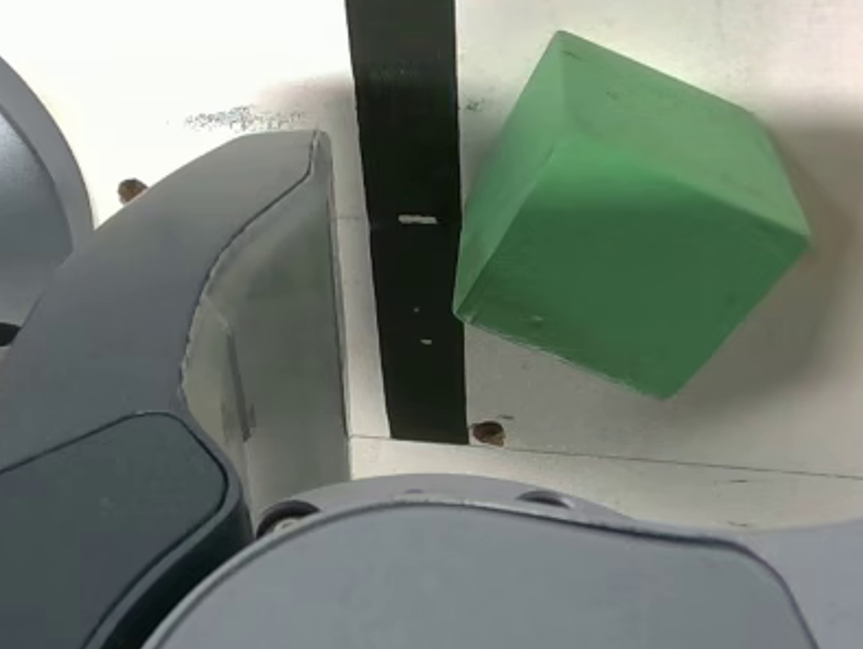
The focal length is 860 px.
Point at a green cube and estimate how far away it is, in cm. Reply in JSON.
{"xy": [636, 218], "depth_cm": 12.4}
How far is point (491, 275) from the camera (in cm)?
13.5
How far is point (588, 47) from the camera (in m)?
0.150
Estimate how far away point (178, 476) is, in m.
0.070
